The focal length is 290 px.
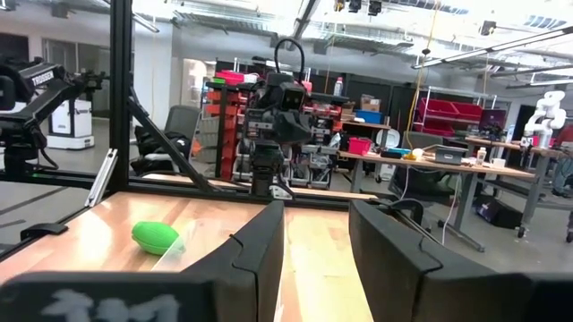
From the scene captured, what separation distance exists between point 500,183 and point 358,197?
3418 mm

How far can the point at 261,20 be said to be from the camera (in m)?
4.628

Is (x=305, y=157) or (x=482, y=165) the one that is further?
(x=482, y=165)

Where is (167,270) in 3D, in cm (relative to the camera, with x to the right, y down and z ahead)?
(-17.5, 15.9, 42.0)

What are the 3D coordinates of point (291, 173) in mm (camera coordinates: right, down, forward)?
(29, 102, 2412)

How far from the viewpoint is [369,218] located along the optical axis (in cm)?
8.6

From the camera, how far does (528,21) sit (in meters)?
3.814

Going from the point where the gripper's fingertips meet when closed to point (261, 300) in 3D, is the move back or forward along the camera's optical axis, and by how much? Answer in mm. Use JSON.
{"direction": "back", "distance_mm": 44}

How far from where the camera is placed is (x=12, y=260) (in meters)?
0.407

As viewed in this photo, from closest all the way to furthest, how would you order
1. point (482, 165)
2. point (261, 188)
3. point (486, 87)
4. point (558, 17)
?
point (261, 188)
point (482, 165)
point (558, 17)
point (486, 87)

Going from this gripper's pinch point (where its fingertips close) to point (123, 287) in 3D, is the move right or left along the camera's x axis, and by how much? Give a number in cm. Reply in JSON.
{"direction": "left", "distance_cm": 3.1}

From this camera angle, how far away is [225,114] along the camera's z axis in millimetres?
2590

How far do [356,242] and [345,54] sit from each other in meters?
5.123

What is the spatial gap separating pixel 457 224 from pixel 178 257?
10.371ft

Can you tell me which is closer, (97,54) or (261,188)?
(261,188)

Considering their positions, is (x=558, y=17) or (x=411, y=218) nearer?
(x=411, y=218)

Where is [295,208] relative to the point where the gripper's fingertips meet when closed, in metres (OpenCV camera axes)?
(0.010, 0.104, 0.641)

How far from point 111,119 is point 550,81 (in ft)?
20.542

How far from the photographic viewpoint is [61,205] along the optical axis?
8.200 ft

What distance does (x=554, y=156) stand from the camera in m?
2.932

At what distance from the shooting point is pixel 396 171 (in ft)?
9.827

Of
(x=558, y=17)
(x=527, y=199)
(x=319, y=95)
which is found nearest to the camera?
(x=319, y=95)

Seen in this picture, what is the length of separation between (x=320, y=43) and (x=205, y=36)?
1886 millimetres

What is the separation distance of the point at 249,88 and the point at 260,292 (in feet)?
7.708

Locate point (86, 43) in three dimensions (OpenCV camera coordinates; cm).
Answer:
(-313.7, -184.4, 445.3)

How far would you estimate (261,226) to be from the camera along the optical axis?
0.080 metres

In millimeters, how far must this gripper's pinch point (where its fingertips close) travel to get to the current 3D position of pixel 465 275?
59
